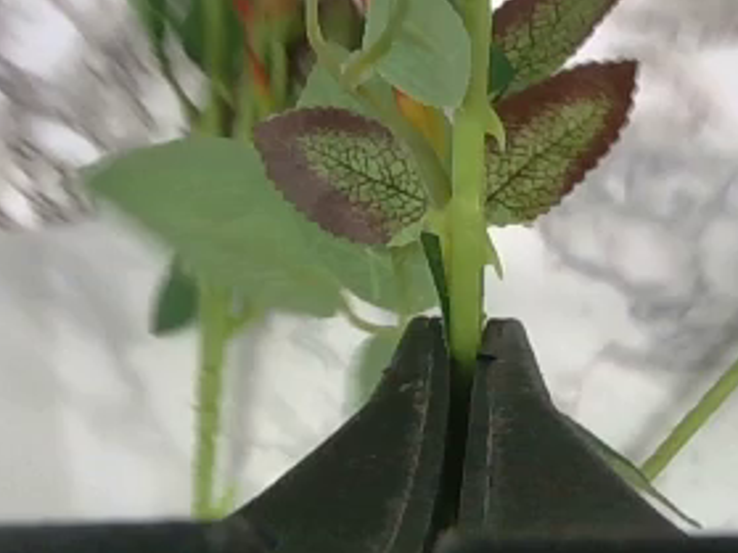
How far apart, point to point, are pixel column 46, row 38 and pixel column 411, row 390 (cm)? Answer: Approximately 23.8 centimeters.
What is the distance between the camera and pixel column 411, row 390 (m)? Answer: Its depth is about 0.113 meters.
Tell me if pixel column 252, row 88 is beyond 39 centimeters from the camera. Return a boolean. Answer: False
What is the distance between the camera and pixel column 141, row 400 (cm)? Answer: Roughly 30.9 centimeters.
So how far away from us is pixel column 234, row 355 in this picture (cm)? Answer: 30.3 centimeters, roughly.
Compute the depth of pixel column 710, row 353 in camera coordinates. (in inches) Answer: It's 10.8 inches away.
